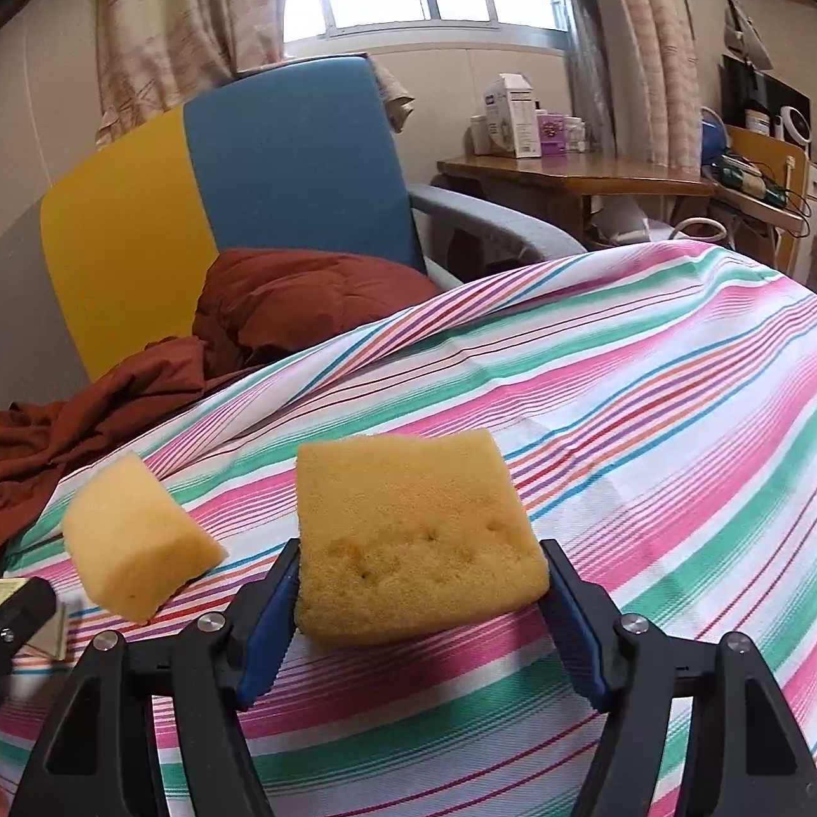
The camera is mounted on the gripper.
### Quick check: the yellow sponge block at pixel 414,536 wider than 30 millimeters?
yes

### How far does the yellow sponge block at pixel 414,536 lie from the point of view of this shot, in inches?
4.0

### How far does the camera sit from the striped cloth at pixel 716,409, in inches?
5.9

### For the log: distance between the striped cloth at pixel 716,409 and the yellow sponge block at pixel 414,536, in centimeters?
15.7

